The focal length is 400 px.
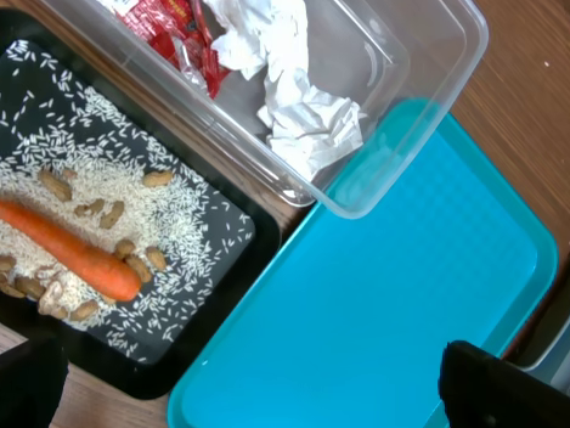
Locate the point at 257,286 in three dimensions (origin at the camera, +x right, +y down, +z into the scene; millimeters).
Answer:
(-27, 68, 369)

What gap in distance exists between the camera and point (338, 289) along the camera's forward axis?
1.334ft

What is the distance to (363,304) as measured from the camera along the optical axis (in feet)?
1.38

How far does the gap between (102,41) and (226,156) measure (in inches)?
5.27

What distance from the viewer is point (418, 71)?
0.38 m

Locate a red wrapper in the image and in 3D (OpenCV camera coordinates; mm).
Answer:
[169,21], at (-90, -150, 299)

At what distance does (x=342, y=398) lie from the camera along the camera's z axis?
42.6cm

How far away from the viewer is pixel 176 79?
0.24 metres

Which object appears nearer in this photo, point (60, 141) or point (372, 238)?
point (60, 141)

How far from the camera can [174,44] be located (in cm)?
29.7

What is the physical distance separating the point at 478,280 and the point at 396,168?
25.3cm

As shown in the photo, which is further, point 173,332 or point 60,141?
point 173,332

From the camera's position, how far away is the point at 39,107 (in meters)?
0.29

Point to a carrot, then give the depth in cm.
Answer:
(65, 243), 28.8 cm

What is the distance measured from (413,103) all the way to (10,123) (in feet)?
1.15

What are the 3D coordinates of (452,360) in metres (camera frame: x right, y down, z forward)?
(0.039, 0.034, 0.094)

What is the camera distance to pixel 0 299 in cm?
28.5

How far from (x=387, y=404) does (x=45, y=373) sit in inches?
17.31

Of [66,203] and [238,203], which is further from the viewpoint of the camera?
[238,203]
